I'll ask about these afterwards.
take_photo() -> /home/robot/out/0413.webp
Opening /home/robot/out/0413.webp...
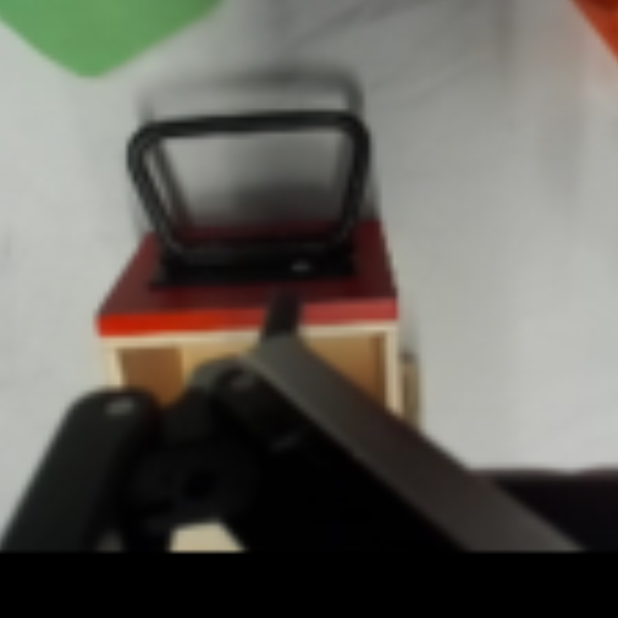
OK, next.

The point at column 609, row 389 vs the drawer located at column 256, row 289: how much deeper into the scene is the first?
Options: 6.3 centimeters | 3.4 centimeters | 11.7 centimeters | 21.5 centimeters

11.7 centimeters

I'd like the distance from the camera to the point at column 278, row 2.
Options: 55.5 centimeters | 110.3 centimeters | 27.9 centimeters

27.9 centimeters

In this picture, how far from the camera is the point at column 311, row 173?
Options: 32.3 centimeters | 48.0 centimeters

32.3 centimeters

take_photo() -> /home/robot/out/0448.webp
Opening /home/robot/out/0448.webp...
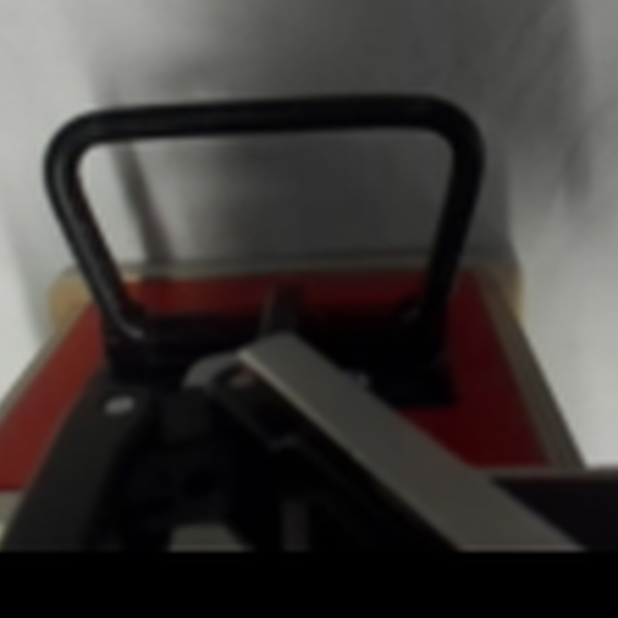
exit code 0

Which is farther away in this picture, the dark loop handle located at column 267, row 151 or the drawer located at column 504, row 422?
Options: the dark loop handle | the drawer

the dark loop handle

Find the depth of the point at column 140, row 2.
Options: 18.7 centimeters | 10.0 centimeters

18.7 centimeters

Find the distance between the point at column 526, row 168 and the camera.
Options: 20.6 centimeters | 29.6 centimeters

20.6 centimeters

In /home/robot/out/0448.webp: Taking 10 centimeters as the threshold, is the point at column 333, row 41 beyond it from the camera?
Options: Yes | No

Yes

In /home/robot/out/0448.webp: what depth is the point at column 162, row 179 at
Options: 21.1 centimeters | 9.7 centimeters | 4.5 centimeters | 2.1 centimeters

21.1 centimeters

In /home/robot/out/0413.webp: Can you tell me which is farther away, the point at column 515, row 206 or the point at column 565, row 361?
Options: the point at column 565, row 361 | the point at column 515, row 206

the point at column 565, row 361

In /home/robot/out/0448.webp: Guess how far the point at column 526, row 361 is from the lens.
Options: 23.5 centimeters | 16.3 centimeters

16.3 centimeters

